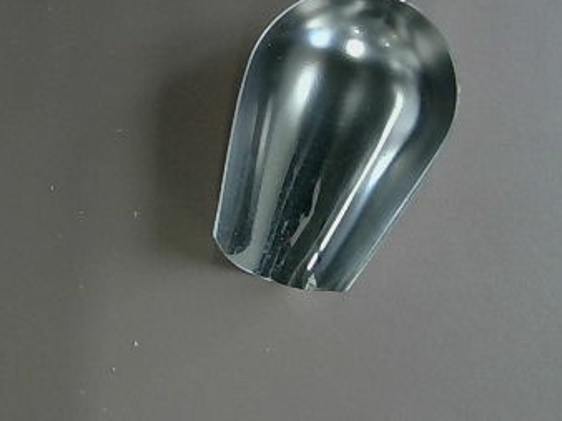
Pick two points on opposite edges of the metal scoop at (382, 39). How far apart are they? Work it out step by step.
True span ≈ 7.8 cm
Edge pixels: (287, 8), (452, 63)
Span in the image = √((452 - 287)² + (63 - 8)²) = 174 px
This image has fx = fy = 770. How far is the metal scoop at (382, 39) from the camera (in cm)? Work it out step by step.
Depth = focal length × true span / span in the image = 770 × 7.8 / 174 = 34.5 cm
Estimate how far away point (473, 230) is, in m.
0.39
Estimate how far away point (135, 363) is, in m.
0.38
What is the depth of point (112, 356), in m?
0.38
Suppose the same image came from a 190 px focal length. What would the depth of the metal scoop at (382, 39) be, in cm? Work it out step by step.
Depth = focal length × true span / span in the image = 190 × 7.8 / 174 = 8.5 cm
